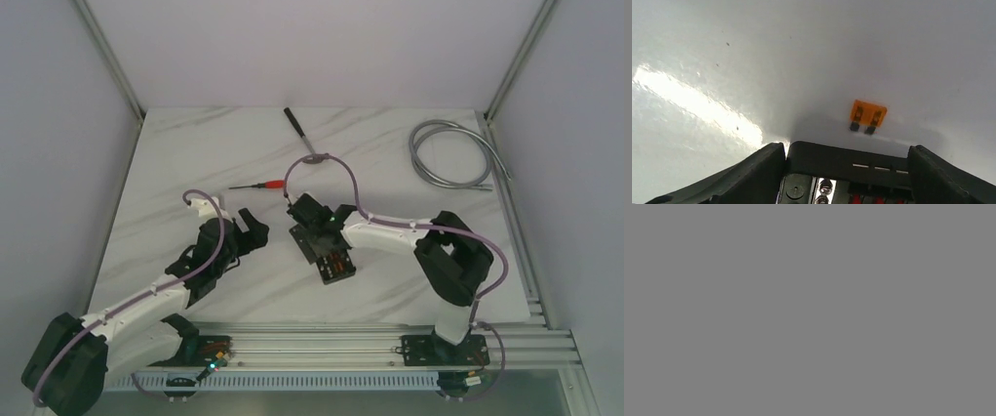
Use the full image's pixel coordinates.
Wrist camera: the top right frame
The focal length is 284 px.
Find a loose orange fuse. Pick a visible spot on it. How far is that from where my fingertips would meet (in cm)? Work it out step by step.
Where the fingertips would meet: pixel (840, 150), depth ≈ 14.9 cm
Loose orange fuse: pixel (868, 115), depth ≈ 15.8 cm
Forward = object depth - fingertip depth = 15.8 - 14.9 = 0.9 cm
Right of the fingertips ≈ 1.5 cm
Down from the fingertips ≈ -1.8 cm
Distance = sqrt(forward^2 + right^2 + down^2) = sqrt(0.9^2 + 1.5^2 + (-1.8)^2) = 2.5 cm
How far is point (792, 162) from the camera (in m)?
0.144
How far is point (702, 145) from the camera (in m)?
0.158
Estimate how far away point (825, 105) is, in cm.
15.6
